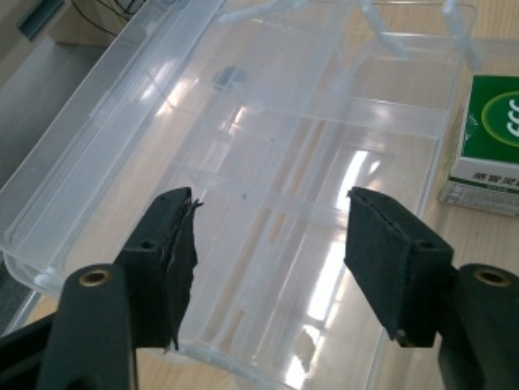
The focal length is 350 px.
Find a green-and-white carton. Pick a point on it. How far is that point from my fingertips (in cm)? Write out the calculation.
Where the fingertips would meet: at (265, 217), depth ≈ 11.4 cm
Green-and-white carton: at (513, 177), depth ≈ 26.2 cm
Ahead = object depth - fingertip depth = 26.2 - 11.4 = 14.8 cm
Right of the fingertips ≈ 19.8 cm
Down from the fingertips ≈ -2.0 cm
Total distance = √(ahead² + right² + down²) = √(14.8² + 19.8² + (-2.0)²) = 24.8 cm
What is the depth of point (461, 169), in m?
0.28
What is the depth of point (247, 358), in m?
0.32
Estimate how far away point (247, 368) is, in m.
0.31
